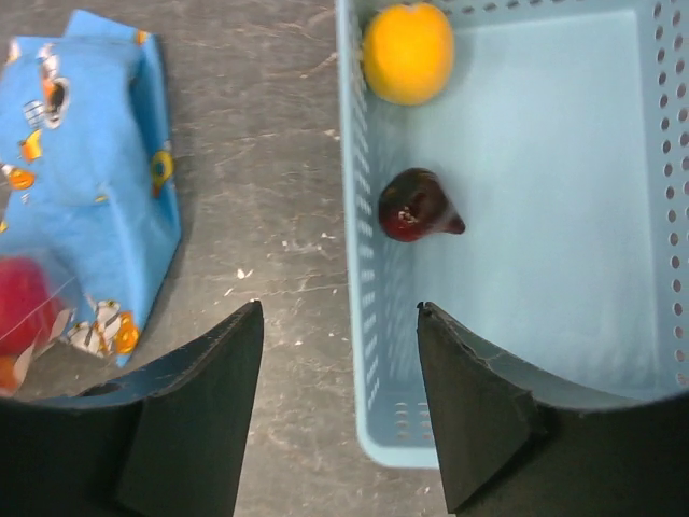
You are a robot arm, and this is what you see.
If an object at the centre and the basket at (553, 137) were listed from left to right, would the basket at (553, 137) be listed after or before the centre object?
after
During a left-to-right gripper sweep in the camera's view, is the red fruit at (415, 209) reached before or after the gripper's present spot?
after
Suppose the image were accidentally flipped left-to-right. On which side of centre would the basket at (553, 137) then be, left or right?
left
